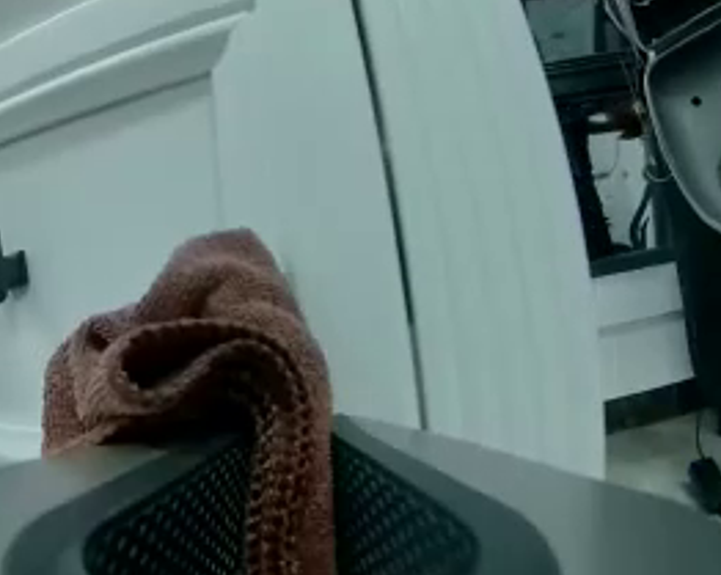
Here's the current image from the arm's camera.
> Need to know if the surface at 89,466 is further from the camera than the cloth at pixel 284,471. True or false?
false
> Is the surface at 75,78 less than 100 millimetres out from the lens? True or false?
false
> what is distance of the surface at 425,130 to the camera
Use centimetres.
The surface at 425,130 sits about 11.6 centimetres away.
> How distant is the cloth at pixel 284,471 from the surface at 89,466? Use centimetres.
The distance is about 4.5 centimetres.
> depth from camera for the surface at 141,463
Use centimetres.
Its depth is about 8.0 centimetres.
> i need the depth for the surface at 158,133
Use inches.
About 5.1 inches from the camera.
